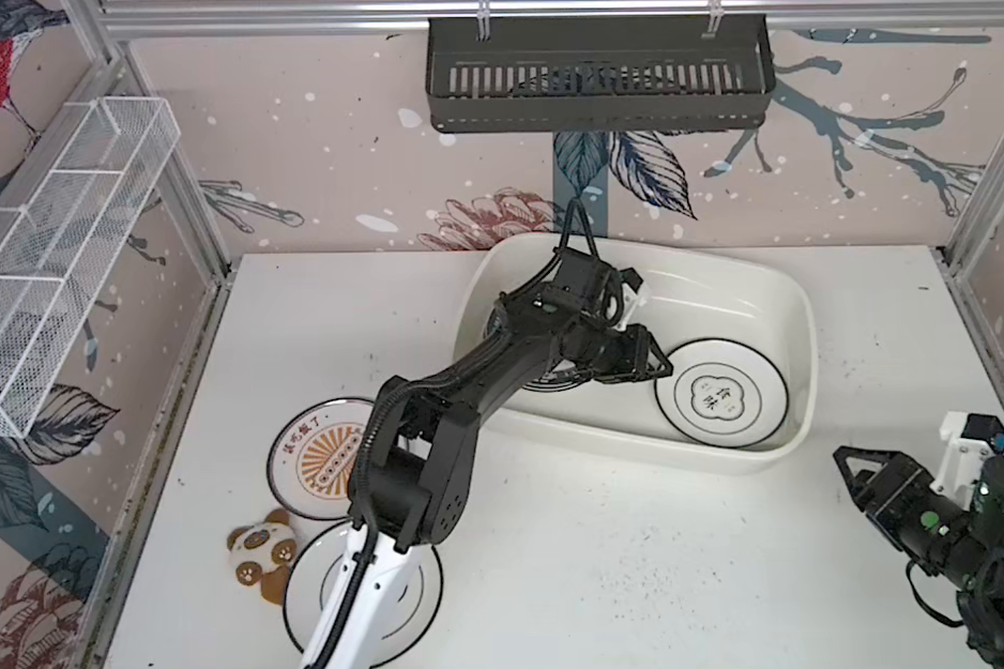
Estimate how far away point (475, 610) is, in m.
0.89
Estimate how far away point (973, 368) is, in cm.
109.9
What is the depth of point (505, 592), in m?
0.89
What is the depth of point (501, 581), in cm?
90.5
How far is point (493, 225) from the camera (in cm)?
123.9
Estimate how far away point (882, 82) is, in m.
1.05
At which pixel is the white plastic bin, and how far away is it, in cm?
(684, 286), 114.8 cm
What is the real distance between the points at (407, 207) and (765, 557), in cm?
71.8
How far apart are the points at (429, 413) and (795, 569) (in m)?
0.50
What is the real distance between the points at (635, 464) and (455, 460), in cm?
37.6
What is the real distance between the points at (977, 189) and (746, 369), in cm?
46.8
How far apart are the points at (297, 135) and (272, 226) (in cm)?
18.9
